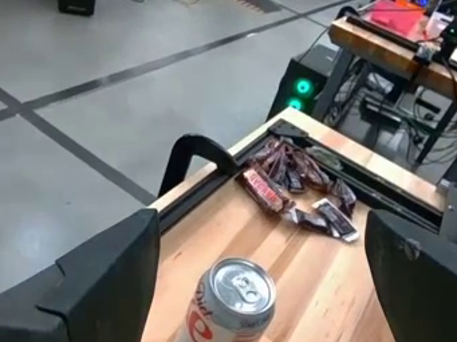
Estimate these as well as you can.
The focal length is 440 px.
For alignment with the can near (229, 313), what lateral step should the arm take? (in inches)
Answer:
0.4 to the left
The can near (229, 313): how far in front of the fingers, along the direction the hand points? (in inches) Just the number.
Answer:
6.6
